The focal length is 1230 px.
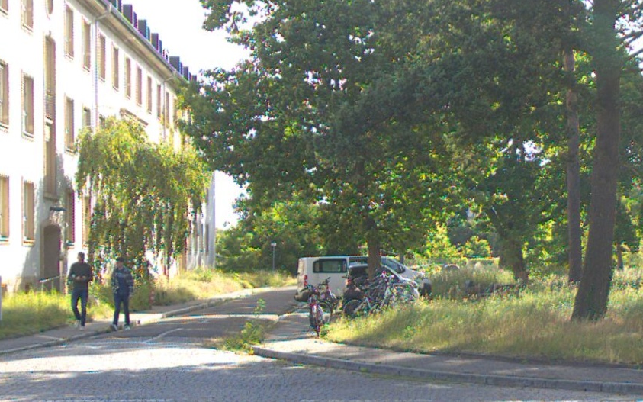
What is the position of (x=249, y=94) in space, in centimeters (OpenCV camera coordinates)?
(-215, -307, 3813)

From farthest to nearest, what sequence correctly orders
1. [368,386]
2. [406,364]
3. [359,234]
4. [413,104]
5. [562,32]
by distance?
1. [359,234]
2. [562,32]
3. [413,104]
4. [406,364]
5. [368,386]

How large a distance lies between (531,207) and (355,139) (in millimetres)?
42284

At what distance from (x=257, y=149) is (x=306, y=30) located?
12.1ft

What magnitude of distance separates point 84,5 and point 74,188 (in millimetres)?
7453

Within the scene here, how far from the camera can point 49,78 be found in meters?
47.3

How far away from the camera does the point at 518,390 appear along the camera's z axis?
15.0 metres

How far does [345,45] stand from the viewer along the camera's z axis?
35.3 meters

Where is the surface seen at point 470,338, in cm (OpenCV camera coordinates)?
(255, 224, 2094)

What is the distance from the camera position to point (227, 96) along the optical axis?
3808 centimetres

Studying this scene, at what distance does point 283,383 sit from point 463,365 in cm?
341

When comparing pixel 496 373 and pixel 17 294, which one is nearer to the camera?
pixel 496 373

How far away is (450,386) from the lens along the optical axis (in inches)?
621

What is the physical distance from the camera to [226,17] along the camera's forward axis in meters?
40.5

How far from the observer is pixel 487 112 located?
25.8 metres

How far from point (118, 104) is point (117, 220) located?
11874mm

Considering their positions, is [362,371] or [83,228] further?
[83,228]

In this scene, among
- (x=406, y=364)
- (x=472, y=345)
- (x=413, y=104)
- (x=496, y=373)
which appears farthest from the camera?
(x=413, y=104)

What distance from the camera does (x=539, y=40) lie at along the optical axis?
23.7m

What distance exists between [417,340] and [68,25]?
106 ft

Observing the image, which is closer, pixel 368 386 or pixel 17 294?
pixel 368 386

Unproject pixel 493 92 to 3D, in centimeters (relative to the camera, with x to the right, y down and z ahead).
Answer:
(308, -185, 2202)

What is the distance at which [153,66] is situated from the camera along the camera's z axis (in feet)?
223
